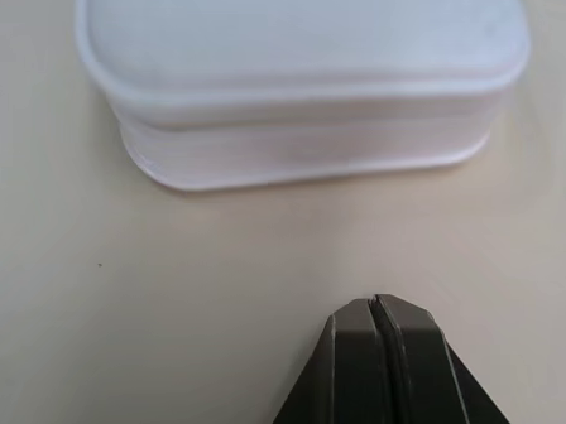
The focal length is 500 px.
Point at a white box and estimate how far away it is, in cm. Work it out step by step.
Pixel: (245, 82)
Edges: (99, 85), (511, 85)
Size in the image = 511 - 99 = 412 px
True size ≈ 7.3 cm
Distance from the camera = focal length × true size / size in the image = 500 × 7.3 / 412 = 8.9 cm
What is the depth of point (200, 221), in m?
0.10
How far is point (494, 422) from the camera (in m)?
0.06
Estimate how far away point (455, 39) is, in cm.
8.7
